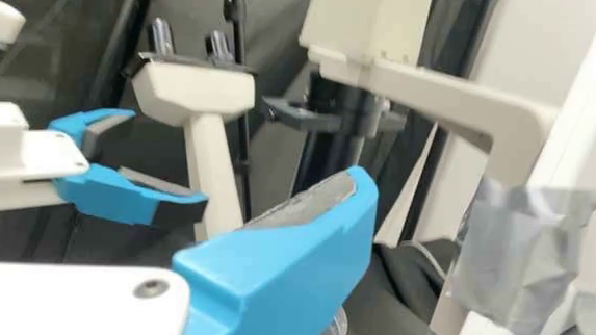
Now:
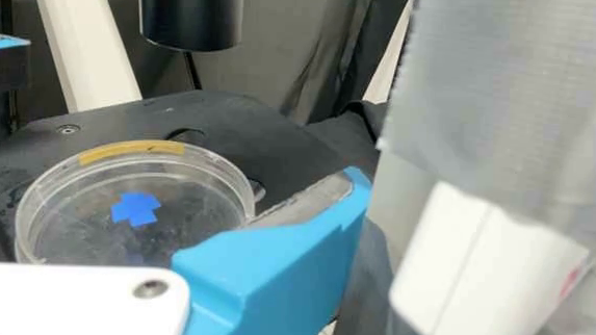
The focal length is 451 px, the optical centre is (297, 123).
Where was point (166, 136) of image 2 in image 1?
hidden
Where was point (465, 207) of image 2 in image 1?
[479, 323]
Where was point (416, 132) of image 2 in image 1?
[462, 294]
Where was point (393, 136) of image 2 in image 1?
[452, 294]
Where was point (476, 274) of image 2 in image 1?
out of view
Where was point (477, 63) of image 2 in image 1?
[483, 274]
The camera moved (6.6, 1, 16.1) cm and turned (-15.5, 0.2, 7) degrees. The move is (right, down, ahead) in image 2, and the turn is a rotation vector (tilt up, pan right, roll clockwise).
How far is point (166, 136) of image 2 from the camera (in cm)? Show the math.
Same point in image 1: hidden, so can't triangulate
Estimated depth ~ 28.2 cm
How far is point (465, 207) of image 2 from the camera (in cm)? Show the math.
Same point in image 1: (479, 323)
Lens distortion: small
Corrected for the turn = (479, 323) rotated by (15.5, -0.2, -7) degrees = (479, 169)
Parallax in y = 169 - 207 = -38 px
Pixels from centre = 169 - 123 = 46 px
Depth = (focal length * move down - pixels from centre * move ahead) / parallax = (451 * 1 - 46 * 16.1) / (-38) = (451 - 740.6) / (-38) = -289.6 / (-38) = 7.6 cm
